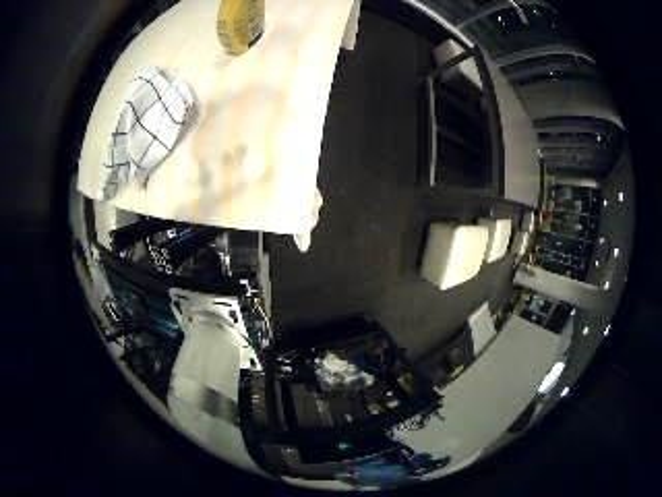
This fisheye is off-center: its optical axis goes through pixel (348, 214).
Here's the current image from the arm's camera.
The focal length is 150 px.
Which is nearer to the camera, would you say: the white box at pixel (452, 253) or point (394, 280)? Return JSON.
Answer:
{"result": "white box at pixel (452, 253)"}
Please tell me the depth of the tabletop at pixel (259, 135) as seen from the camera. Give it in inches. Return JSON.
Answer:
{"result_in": 8.3}
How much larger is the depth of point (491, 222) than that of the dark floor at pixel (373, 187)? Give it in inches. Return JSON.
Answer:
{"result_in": 14.7}
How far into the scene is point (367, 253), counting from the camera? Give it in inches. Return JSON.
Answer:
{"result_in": 40.0}
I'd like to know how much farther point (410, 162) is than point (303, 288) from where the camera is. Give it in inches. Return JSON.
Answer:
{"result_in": 8.2}
